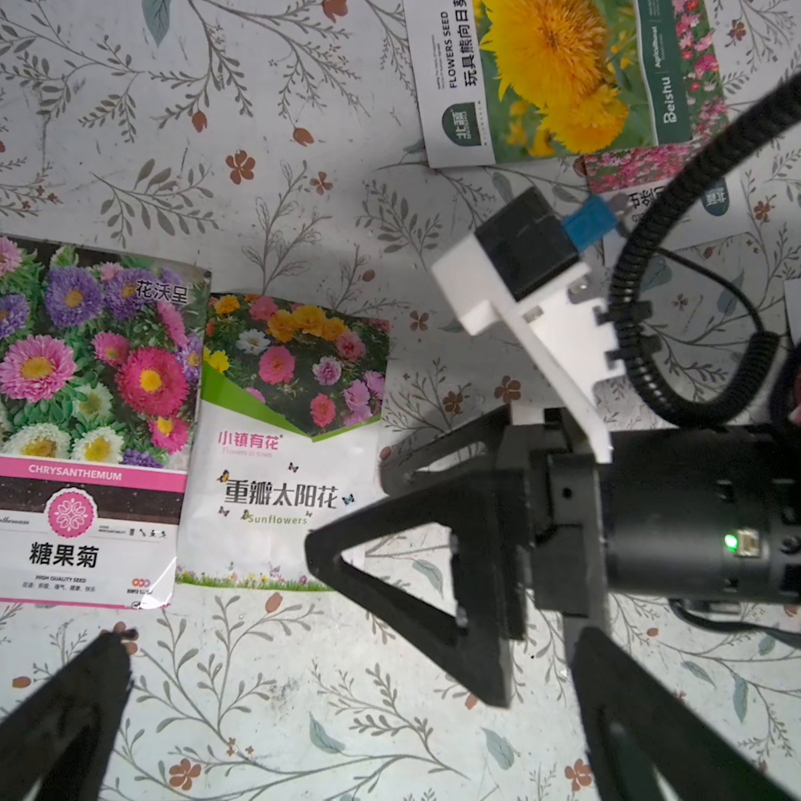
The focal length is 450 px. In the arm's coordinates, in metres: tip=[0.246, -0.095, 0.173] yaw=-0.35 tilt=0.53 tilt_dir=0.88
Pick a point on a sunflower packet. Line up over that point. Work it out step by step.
Sunflower packet: pixel (540, 79)
Spot straight below the gripper: (287, 503)
Gap right in the image ≈ 0.157 m
Gap up in the image ≈ 0.240 m
Image right, in the arm's axes = (cos(yaw), sin(yaw)) = (cos(-0.35), sin(-0.35)) = (0.939, -0.343)
Image up, in the arm's axes = (-sin(yaw), cos(yaw)) = (0.343, 0.939)
Move = gap right × image right + gap up × image up = 0.157 × (0.939, -0.343) + 0.240 × (0.343, 0.939) = (0.230, 0.172) m
Goal = tip + move = (0.246, -0.095) + (0.230, 0.172) = (0.476, 0.077) m
Length of the move = √(0.230² + 0.172²) = 0.287 m
Lined up to begin with (within 0.02 m)? 0.287 ≥ 0.02, so no
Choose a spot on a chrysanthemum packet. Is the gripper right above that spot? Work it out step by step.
Chrysanthemum packet: pixel (82, 388)
Spot straight below the gripper: (287, 503)
Gap right in the image ≈ -0.107 m
Gap up in the image ≈ 0.060 m
Image right, in the arm's axes = (cos(yaw), sin(yaw)) = (cos(-0.35), sin(-0.35)) = (0.939, -0.343)
Image up, in the arm's axes = (-sin(yaw), cos(yaw)) = (0.343, 0.939)
Move = gap right × image right + gap up × image up = -0.107 × (0.939, -0.343) + 0.060 × (0.343, 0.939) = (-0.080, 0.093) m
Goal = tip + move = (0.246, -0.095) + (-0.080, 0.093) = (0.166, -0.002) m
Length of the move = √((-0.080)² + 0.093²) = 0.123 m
Lined up (within 0.02 m)? 0.123 ≥ 0.02, so no
